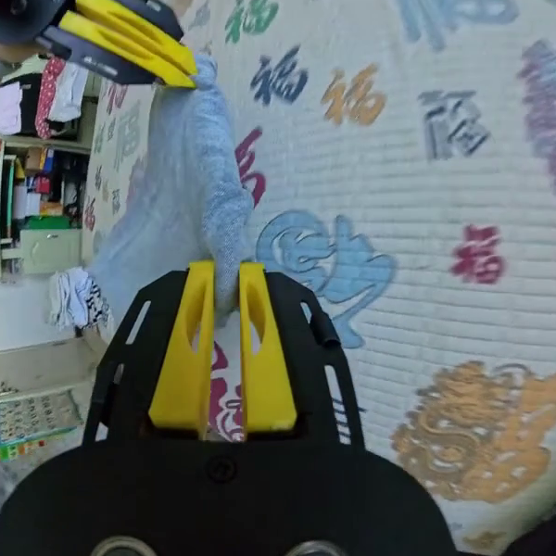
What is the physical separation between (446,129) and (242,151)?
0.934 ft

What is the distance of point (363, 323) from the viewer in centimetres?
30.8

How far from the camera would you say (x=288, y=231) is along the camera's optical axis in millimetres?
351

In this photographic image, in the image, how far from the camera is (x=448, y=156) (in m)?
0.230

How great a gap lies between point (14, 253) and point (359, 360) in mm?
3256

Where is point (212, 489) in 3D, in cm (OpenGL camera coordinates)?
(-1.1, -4.3, -4.2)

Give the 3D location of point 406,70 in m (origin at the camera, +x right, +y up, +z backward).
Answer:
(0.161, 0.232, -0.231)

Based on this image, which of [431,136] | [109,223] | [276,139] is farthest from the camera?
[109,223]

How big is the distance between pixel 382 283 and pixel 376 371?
106mm

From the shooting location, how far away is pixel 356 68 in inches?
10.32

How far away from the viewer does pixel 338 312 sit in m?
0.323

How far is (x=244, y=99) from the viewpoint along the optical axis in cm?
36.2

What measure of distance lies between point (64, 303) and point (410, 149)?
3.416 feet

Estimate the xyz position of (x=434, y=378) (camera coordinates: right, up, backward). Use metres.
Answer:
(0.180, -0.112, -0.263)

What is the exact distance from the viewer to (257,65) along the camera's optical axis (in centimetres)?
33.9

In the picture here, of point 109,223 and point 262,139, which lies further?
point 109,223

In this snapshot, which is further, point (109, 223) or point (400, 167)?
point (109, 223)

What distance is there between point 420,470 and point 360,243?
0.303m

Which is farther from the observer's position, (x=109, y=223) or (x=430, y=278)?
(x=109, y=223)

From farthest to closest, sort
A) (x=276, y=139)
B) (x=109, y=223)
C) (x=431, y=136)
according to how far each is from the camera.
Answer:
(x=109, y=223), (x=276, y=139), (x=431, y=136)

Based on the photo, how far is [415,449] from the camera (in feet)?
0.895

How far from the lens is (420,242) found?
0.263 meters

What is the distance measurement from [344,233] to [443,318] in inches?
5.78
